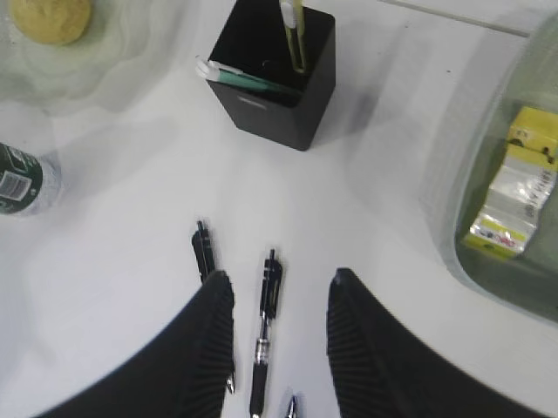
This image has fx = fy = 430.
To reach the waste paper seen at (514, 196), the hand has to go right.
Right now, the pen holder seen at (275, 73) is 30.8 centimeters from the gripper tips.
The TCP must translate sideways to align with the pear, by 20.6 centimeters to the left.
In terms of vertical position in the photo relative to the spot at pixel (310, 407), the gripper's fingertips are further up.
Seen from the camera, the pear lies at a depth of 40.3 centimeters.
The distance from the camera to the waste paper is 32.3 centimeters.
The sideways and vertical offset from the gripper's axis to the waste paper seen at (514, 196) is 18.2 centimeters to the right and 6.3 centimeters down.
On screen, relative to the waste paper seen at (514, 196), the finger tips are lower.
